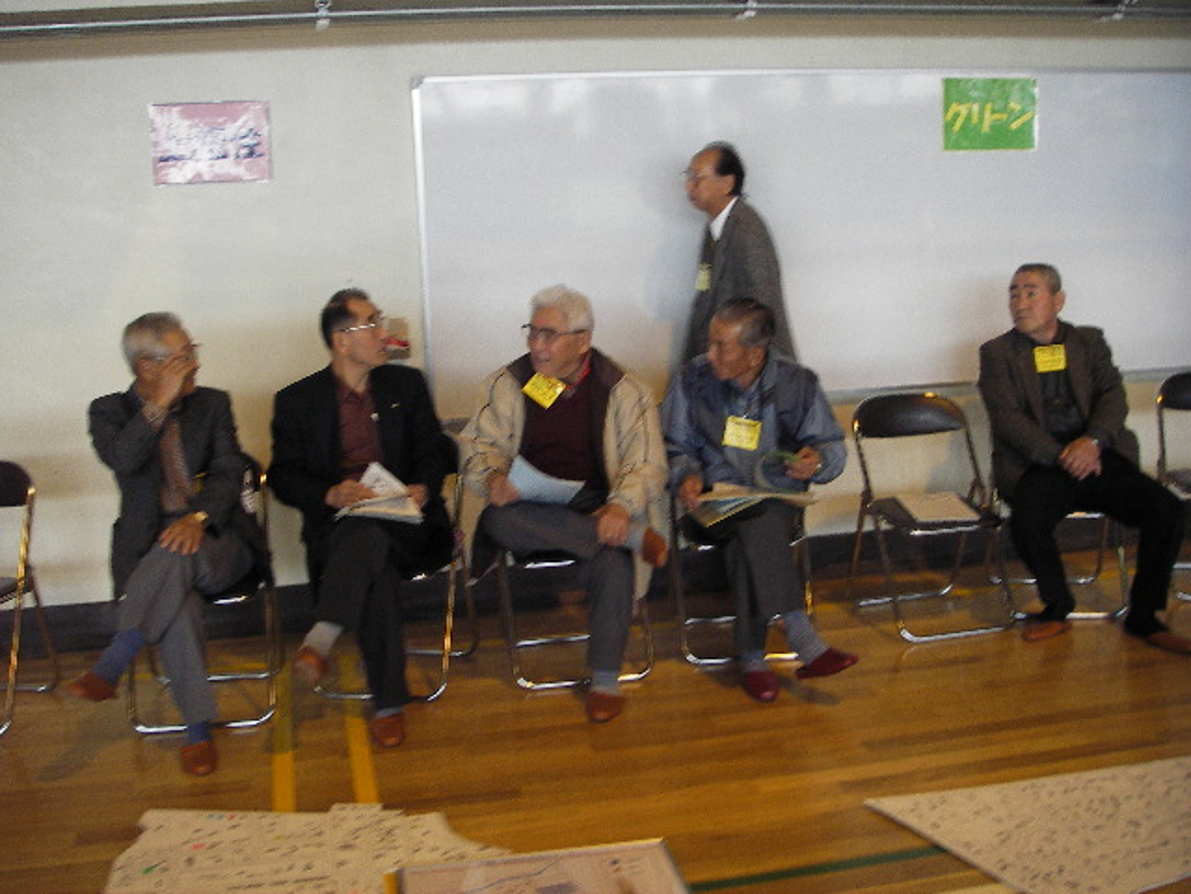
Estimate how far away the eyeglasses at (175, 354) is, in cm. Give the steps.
Edge pixels: (151, 354), (199, 359)
True size: about 14.2 cm
Size in pixels = sqrt((199 - 151)^2 + (359 - 354)^2) = 48 px
Focal length: about 1310 px
Distance from the camera = focal length * true size / size in pixels = 1310 * 14.2 / 48 = 387.5 cm
